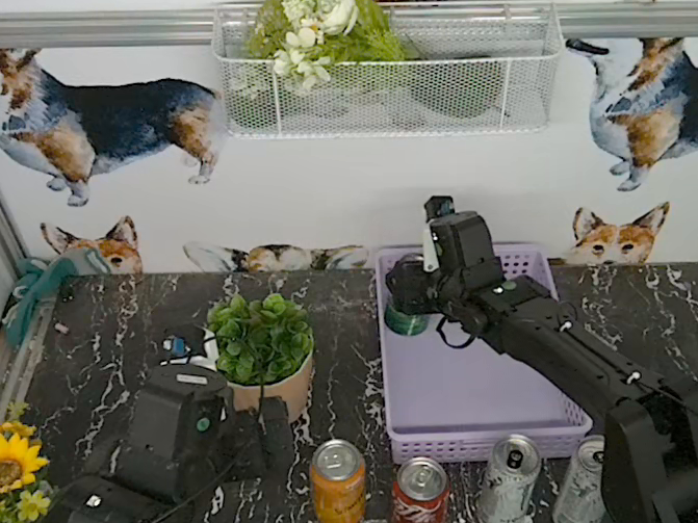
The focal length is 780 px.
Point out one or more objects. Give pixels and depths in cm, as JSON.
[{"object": "orange soda can", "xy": [339, 470], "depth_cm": 89.3}]
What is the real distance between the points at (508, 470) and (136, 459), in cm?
43.0
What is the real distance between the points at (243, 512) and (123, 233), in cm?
50.3
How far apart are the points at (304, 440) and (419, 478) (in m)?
0.219
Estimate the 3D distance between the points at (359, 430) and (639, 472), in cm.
46.8
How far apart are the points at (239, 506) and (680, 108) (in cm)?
80.4
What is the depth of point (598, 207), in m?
1.211
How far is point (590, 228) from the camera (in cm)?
123.0
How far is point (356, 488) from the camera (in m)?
0.891
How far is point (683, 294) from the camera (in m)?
1.220
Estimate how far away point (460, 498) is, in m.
0.988
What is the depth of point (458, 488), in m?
0.998
